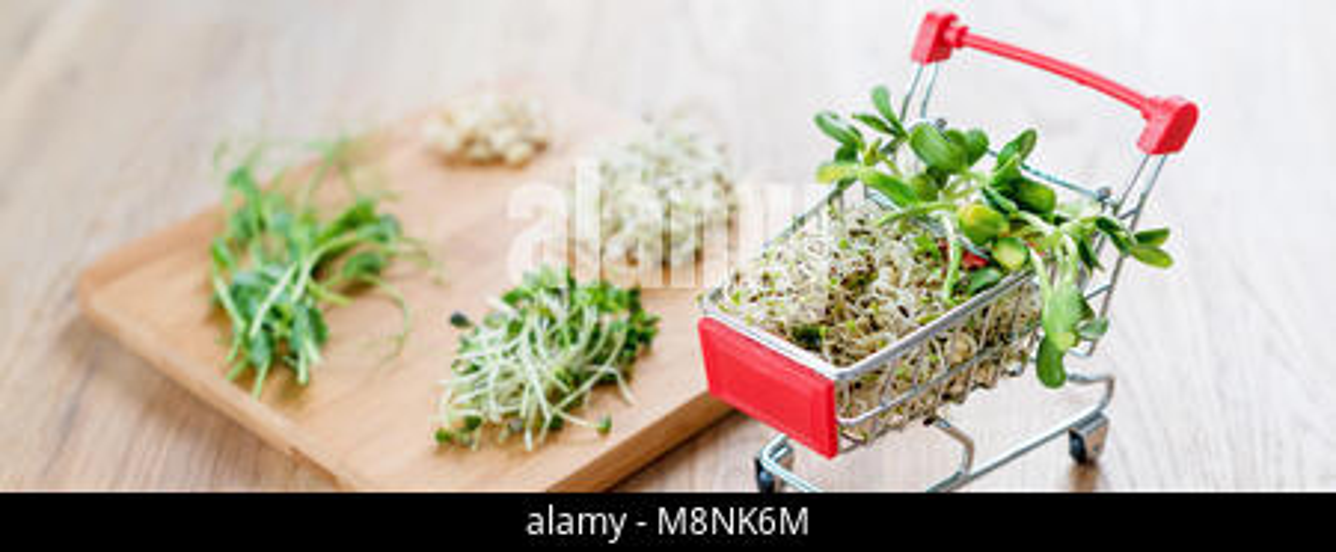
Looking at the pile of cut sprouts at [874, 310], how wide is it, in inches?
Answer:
approx. 3.0 in
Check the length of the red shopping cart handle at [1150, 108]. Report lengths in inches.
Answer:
approx. 3.1 in
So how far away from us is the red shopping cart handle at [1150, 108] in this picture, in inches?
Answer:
approx. 22.7 in
